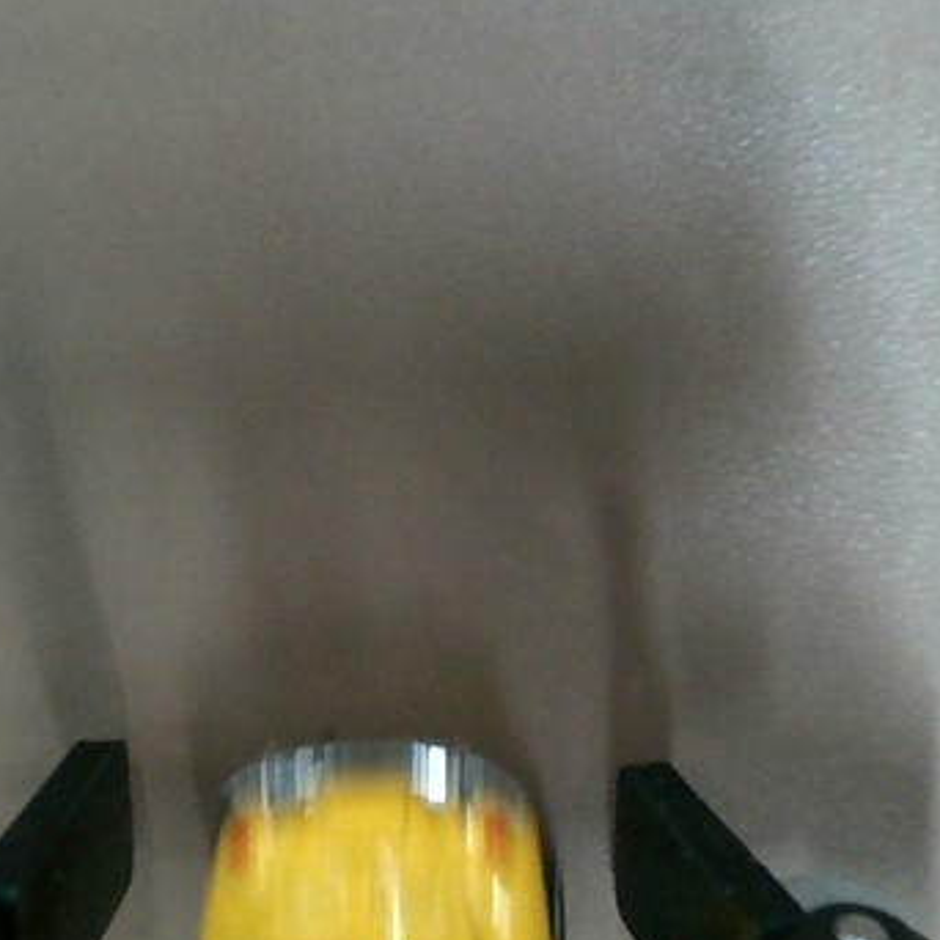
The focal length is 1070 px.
How far away from the fingertips is the yellow car? I need it in cm. 4.7
